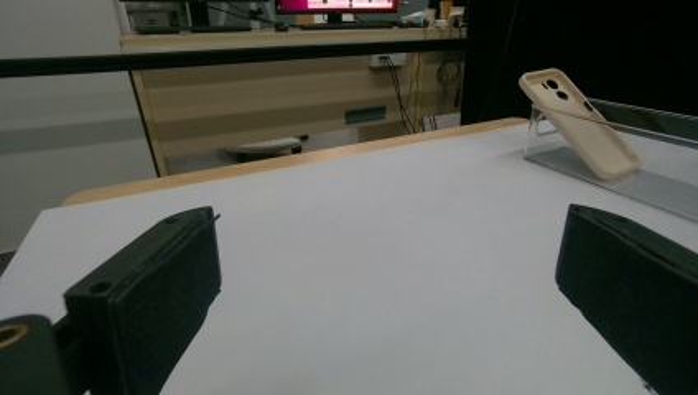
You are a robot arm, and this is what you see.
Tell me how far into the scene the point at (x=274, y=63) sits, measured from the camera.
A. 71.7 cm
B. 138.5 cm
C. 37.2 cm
B.
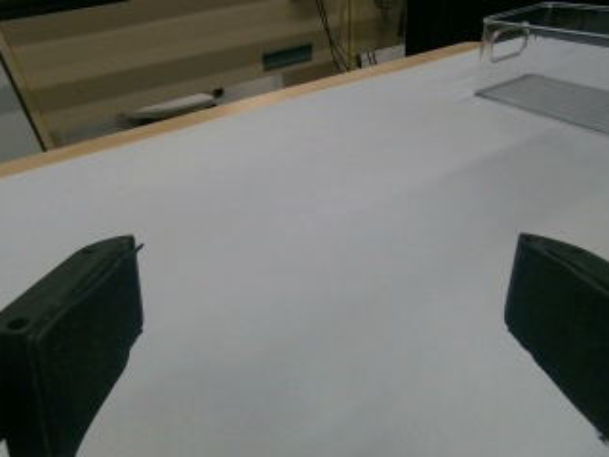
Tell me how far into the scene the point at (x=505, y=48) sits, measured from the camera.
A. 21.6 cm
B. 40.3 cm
B.
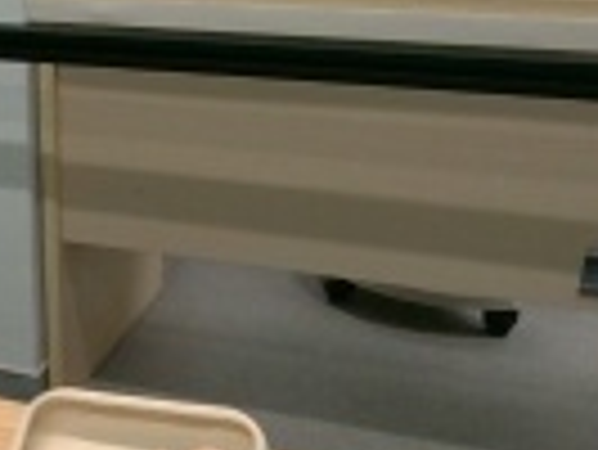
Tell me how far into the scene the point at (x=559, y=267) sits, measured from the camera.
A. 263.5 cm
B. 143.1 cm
B.
